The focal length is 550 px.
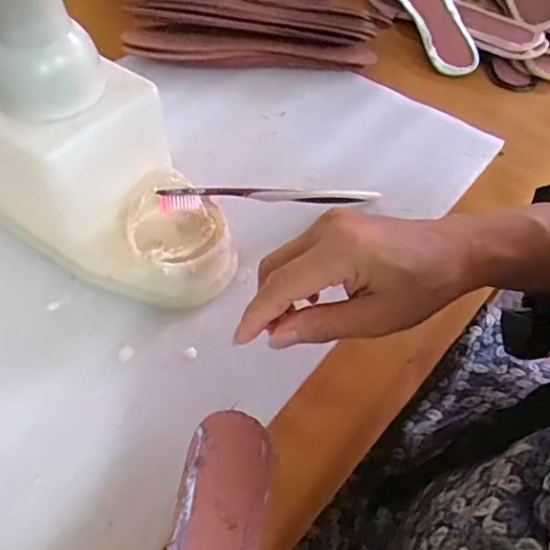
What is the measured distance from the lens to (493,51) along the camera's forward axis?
56.5cm

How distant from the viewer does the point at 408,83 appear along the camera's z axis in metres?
0.571

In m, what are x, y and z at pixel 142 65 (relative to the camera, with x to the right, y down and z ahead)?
(-0.131, -0.207, 0.546)

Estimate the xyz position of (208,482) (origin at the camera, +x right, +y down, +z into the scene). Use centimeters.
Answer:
(-3.2, 10.1, 26.9)

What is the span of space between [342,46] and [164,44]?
180 millimetres

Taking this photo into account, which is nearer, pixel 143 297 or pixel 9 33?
pixel 9 33

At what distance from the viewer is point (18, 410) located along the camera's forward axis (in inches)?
13.72

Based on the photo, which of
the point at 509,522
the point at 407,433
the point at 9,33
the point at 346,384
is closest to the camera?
the point at 509,522

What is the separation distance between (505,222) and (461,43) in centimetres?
35.8

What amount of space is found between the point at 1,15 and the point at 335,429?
319 mm

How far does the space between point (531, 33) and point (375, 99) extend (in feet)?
0.643

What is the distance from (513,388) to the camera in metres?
0.476

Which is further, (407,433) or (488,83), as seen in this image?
(488,83)

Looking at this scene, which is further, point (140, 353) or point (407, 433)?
point (407, 433)

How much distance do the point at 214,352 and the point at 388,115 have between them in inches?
11.82

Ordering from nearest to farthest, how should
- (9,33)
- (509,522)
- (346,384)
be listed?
1. (509,522)
2. (9,33)
3. (346,384)

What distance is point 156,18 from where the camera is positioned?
0.549 metres

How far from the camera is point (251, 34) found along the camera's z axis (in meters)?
0.553

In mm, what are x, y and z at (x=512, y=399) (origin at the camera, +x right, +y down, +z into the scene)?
(200, 105, 453)

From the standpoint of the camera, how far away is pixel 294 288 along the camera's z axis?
0.275m

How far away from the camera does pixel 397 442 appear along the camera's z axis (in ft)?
1.577

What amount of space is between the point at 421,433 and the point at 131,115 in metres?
0.349

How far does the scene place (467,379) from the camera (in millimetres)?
501
